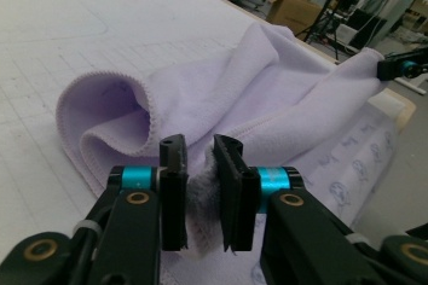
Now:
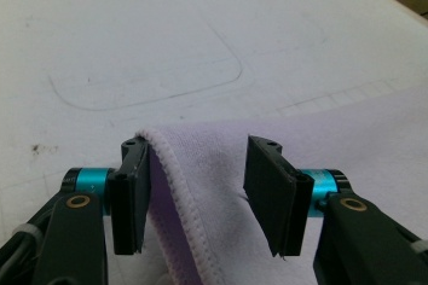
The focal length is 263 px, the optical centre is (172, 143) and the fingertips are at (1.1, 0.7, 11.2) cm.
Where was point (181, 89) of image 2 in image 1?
[60, 36]
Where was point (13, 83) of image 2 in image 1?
out of view
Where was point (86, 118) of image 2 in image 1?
out of view
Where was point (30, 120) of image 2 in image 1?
out of view
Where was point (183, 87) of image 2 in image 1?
[61, 35]
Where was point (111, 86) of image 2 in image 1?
[7, 32]
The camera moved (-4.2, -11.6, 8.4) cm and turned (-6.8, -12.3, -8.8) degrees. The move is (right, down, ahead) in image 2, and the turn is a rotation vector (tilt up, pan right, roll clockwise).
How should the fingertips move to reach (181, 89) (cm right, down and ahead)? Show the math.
Same point in image 1: (60, 36)
Lens distortion: small
Without the rotation = (60, 36) rotated by (6.8, 12.3, 8.8) degrees = (137, -7)
Shift in y = -7 − 89 = -96 px
Pixels from centre = -7 − 143 = -150 px
Depth = (focal length × move down − pixels from centre × move ahead) / shift = (263 × (-11.6) − (-150) × 8.4) / (-96) = (-3050.8 − (-1260)) / (-96) = -1790.8 / (-96) = 18.7 cm
Right of the camera = (x − centre x) × depth / focal length = (181 − 172) × 18.7 / 263 = 0.6 cm
Down from the camera = (y − centre y) × depth / focal length = (89 − 143) × 18.7 / 263 = -3.8 cm
From the fingertips = (right, down, depth) − fingertips = (0.6, -3.8, 18.7) − (1.1, 0.7, 11.2) = (-0.5, -4.5, 7.5) cm
Between the fingers? no
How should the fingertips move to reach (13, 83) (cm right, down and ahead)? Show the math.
Same point in image 1: out of view, so can't triangulate
Depth ≈ 15.6 cm
Right of the camera = (x − centre x) × depth / focal length = (13 − 172) × 15.6 / 263 = -9.4 cm
Down from the camera = (y − centre y) × depth / focal length = (83 − 143) × 15.6 / 263 = -3.6 cm
From the fingertips = (right, down, depth) − fingertips = (-9.4, -3.6, 15.6) − (1.1, 0.7, 11.2) = (-10.5, -4.3, 4.4) cm
Between the fingers? no
